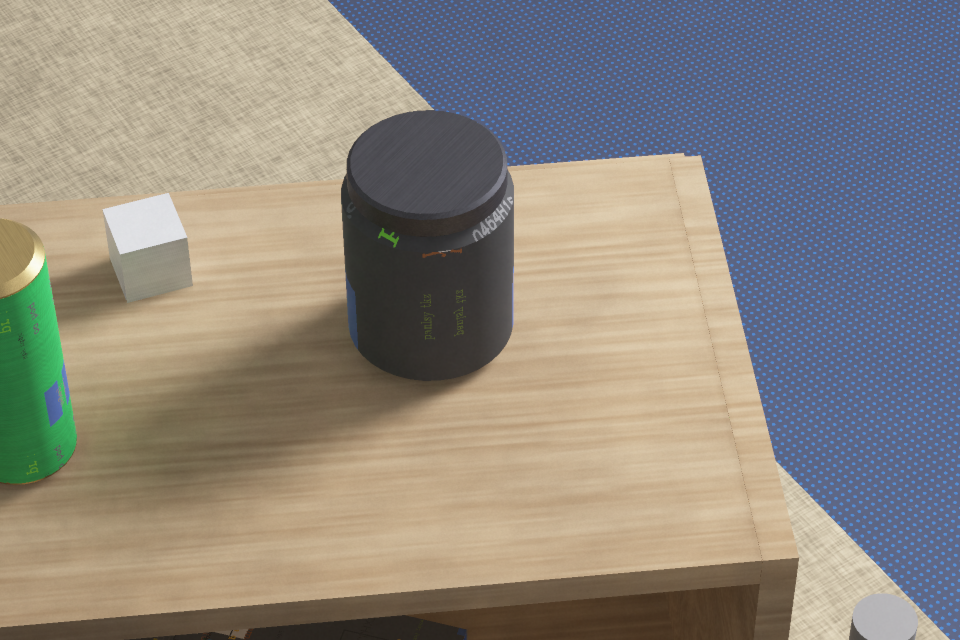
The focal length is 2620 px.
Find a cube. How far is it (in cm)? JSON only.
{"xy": [148, 247], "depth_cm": 132.2}
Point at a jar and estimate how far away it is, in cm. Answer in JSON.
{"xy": [428, 245], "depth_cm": 123.2}
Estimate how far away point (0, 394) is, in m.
1.207
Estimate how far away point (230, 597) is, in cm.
121.1
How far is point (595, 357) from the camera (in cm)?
131.5
